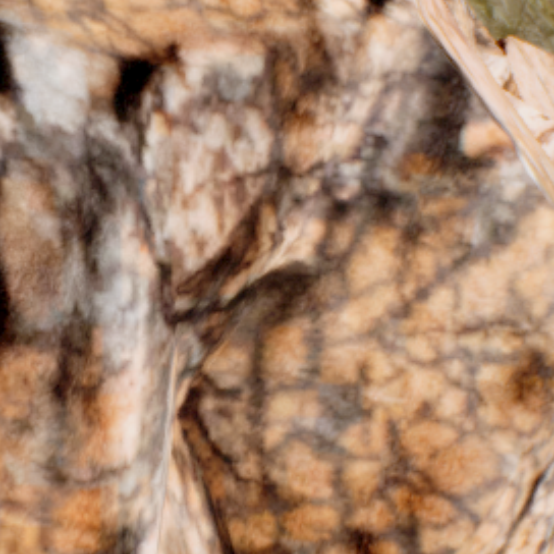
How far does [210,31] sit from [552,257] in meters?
3.10

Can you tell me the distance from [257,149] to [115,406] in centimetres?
182

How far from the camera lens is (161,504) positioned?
4083mm

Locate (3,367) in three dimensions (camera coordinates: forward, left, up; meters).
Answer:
(2.86, 1.28, -0.42)

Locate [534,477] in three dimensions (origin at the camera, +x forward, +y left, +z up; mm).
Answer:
(5546, -1930, -1557)

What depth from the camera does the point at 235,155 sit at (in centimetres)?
402

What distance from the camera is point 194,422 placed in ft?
15.8

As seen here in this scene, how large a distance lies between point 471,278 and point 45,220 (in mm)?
3312

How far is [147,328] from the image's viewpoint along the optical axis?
3.47m

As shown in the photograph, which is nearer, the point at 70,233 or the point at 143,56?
the point at 70,233

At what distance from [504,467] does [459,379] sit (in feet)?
2.48

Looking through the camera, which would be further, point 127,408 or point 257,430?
point 257,430

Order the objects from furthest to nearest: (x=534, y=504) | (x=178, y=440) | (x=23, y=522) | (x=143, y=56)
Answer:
(x=534, y=504) → (x=178, y=440) → (x=143, y=56) → (x=23, y=522)

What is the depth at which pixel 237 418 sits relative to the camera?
190 inches

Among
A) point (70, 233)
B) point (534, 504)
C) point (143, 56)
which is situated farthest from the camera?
point (534, 504)

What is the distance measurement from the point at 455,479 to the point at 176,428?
6.91ft

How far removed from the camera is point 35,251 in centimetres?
286

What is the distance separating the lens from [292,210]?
4545 millimetres

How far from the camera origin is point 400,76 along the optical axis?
15.3ft

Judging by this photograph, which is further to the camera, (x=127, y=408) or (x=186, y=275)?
(x=186, y=275)

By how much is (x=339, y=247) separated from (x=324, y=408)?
1.17m

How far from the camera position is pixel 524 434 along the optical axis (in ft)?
17.4

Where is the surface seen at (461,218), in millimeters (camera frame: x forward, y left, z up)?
(5011, -1269, 423)
